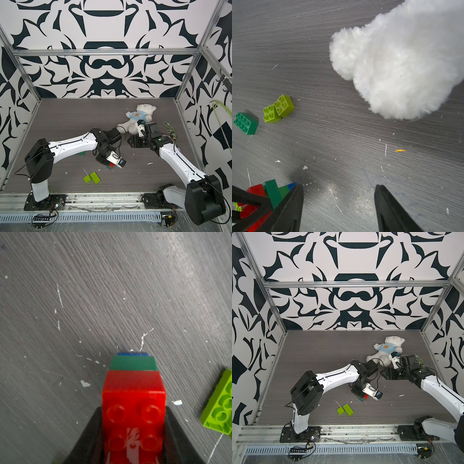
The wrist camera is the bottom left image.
What would it take, sideways and vertically, for the arm to point at the half-built carrot at (133, 386)? Answer in metres. Answer in a sentence.

The gripper is lined up with the half-built carrot at (133, 386) once it moves 0.002 m right and 0.034 m up.

